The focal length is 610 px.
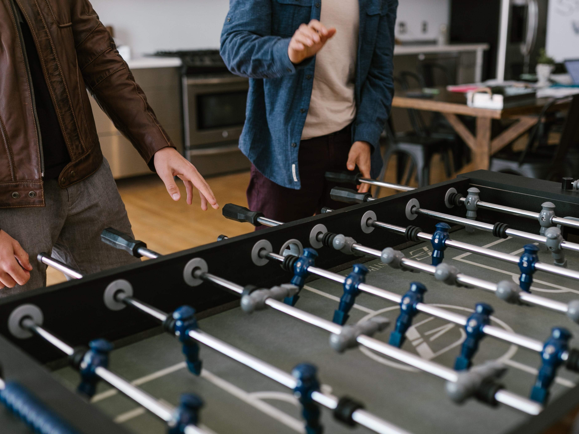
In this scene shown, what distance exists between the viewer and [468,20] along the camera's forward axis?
6.77m

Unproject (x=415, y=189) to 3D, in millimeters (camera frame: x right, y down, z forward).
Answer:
(257, -56, 1254)

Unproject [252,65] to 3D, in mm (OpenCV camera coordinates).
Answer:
(-92, -372, 1498)

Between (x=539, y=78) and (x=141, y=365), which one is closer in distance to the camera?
(x=141, y=365)

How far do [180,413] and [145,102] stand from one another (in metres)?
0.99

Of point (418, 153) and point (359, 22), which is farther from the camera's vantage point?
point (418, 153)

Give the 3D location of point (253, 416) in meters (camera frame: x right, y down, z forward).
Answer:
(-0.04, 0.23, 0.69)

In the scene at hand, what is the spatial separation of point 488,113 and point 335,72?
5.57 feet

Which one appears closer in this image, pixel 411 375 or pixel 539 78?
pixel 411 375

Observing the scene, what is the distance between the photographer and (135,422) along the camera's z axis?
69 centimetres

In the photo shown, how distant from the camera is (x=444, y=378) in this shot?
0.66 meters

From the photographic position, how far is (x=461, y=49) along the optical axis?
6184mm

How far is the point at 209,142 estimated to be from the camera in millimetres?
4552

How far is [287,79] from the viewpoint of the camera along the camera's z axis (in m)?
1.67

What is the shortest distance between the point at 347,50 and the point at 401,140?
2155 millimetres

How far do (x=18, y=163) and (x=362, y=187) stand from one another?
855 millimetres

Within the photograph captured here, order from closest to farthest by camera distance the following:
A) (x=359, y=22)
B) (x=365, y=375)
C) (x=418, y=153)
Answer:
(x=365, y=375) < (x=359, y=22) < (x=418, y=153)

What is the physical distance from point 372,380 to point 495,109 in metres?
2.70

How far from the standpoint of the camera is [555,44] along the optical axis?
20.4 feet

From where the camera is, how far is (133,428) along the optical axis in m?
0.68

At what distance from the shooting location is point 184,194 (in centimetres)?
417

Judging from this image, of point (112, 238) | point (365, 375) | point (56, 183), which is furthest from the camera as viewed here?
point (56, 183)

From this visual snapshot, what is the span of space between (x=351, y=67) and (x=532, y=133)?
1831mm
